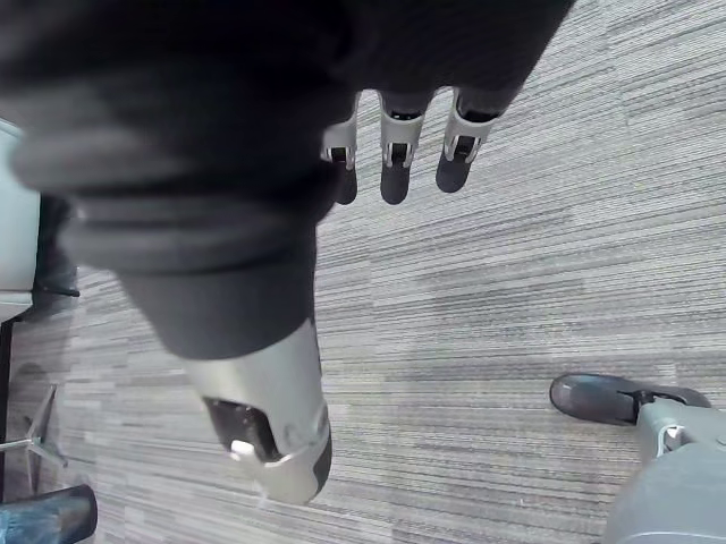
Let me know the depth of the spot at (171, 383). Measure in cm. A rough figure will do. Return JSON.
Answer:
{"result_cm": 97}
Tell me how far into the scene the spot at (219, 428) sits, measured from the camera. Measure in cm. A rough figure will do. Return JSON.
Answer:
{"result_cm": 6}
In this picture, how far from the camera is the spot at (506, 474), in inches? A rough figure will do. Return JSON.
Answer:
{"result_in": 20}
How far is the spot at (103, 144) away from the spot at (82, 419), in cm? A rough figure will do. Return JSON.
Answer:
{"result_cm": 162}
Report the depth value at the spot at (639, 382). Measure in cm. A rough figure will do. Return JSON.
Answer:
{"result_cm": 45}
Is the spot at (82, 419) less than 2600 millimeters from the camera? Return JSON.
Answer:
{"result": true}
